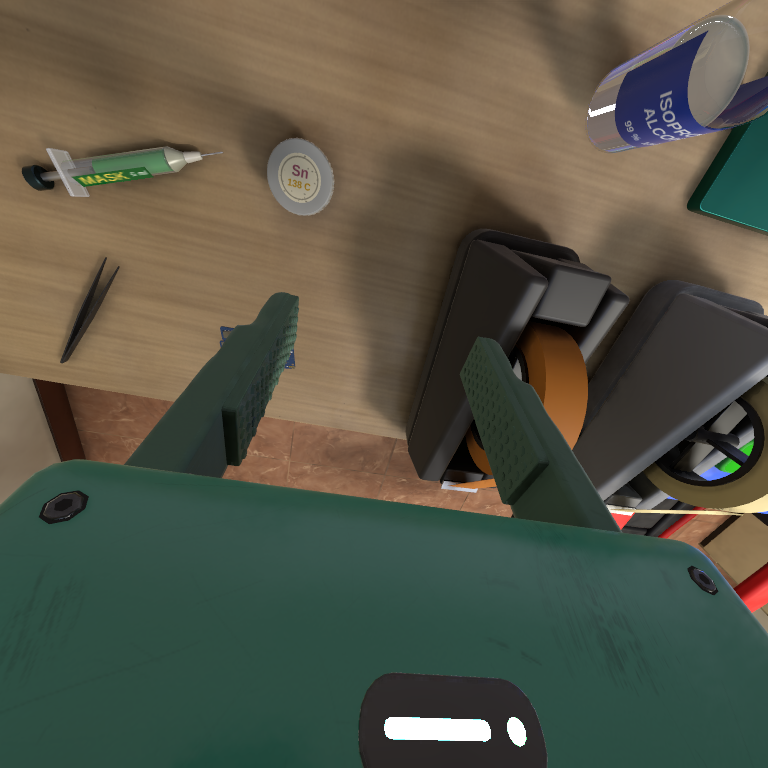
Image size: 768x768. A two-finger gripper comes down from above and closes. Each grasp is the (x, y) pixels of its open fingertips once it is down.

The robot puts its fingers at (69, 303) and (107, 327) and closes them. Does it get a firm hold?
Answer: Yes

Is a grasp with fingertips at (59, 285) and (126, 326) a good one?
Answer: Yes

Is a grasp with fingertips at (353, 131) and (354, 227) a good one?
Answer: No

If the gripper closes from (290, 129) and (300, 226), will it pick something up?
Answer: Yes

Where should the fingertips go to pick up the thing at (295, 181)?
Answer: [[298, 229], [316, 126]]

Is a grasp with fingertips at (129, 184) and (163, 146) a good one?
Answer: No

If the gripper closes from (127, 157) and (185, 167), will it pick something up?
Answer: No

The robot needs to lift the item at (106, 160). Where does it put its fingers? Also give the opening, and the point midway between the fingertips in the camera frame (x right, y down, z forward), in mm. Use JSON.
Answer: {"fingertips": [[131, 131], [159, 197]], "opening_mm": 38, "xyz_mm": [-165, -151, 216]}

